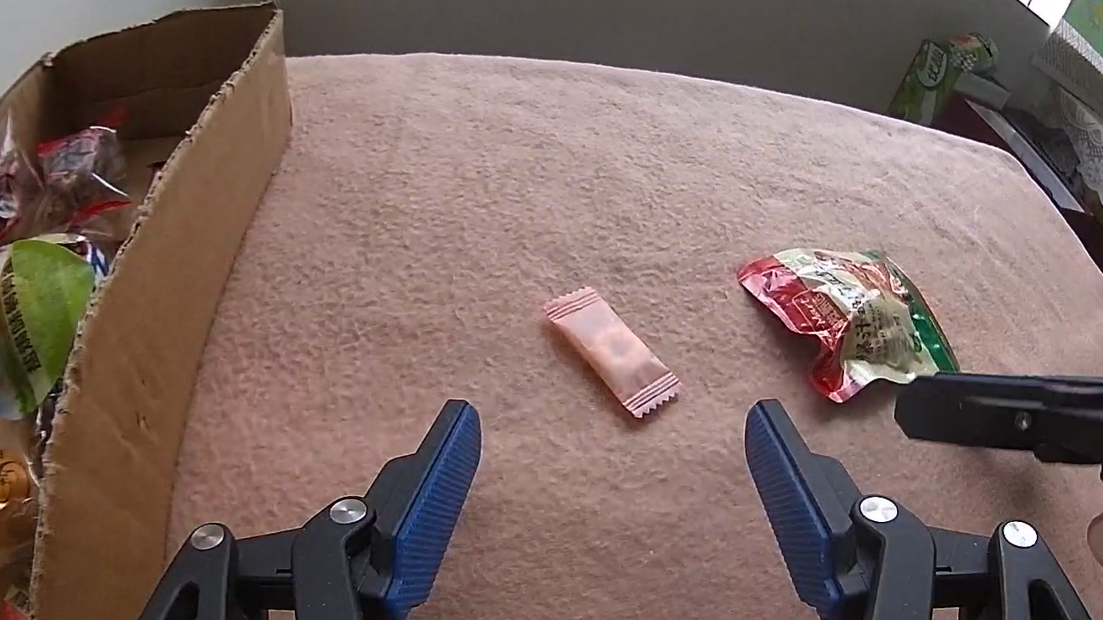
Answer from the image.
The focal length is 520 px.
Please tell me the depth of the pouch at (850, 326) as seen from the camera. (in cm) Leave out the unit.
17.6
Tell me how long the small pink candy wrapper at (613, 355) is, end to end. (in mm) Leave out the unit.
49
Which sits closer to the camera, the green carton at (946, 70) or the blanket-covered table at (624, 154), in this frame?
blanket-covered table
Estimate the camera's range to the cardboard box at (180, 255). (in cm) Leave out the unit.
10.2
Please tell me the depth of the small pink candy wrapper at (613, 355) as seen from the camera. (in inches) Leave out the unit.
6.3
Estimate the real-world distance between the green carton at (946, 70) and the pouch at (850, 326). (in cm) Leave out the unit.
85.1
